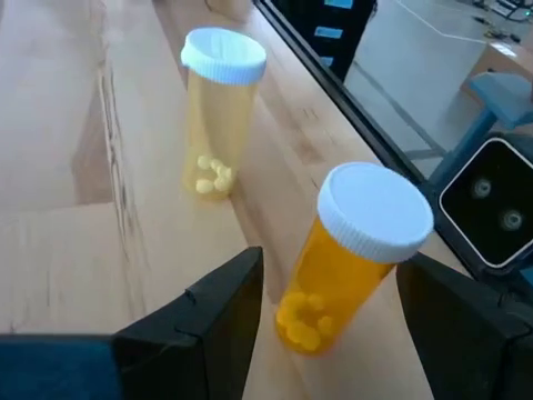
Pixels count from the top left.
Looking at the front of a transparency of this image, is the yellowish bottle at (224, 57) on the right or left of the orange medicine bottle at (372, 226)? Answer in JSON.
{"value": "left"}
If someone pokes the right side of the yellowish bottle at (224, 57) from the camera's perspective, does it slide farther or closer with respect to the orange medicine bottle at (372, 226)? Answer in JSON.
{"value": "farther"}
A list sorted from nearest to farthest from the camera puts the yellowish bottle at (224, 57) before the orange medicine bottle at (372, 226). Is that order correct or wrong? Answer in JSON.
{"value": "wrong"}
